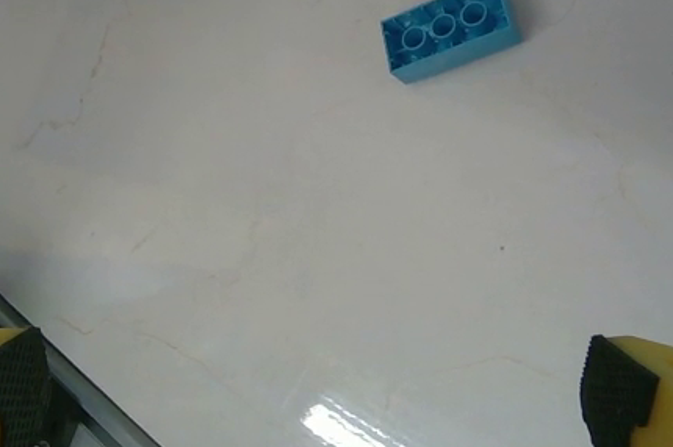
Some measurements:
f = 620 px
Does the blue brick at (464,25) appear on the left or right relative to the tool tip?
Right
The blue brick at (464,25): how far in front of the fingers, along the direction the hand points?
~0.229m
